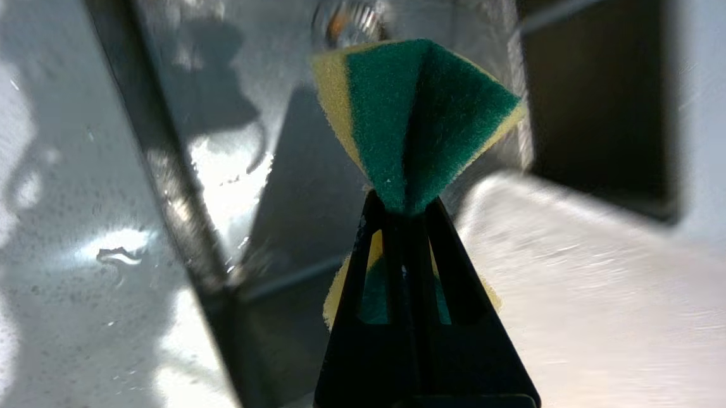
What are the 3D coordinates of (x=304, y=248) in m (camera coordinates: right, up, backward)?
(-0.074, -0.057, -0.521)

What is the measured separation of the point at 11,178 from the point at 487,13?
0.588 m

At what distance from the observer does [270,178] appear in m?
0.514

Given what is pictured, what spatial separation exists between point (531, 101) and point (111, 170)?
0.551 meters

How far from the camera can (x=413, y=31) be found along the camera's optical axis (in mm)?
570

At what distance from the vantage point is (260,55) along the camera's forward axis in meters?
0.504

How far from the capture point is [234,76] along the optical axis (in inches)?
19.51

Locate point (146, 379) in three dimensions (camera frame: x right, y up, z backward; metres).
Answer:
(-0.146, -0.118, -0.273)

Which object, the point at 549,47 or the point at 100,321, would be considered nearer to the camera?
the point at 100,321

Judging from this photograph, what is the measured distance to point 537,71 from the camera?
589 mm

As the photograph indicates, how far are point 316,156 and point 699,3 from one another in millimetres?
470

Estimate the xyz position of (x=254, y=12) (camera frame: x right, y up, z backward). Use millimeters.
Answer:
(-129, 227, -495)

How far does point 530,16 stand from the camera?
57.2 centimetres

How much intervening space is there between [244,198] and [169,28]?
0.674 feet

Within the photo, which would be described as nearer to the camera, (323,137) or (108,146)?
(108,146)

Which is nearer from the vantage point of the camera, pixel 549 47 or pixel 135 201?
pixel 135 201

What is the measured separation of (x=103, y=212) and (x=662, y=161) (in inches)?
22.02

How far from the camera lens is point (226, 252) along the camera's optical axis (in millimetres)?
486

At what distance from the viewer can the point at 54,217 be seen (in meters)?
0.248

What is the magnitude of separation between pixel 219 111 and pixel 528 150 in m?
0.437

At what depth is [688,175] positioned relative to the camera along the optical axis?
49.9 centimetres
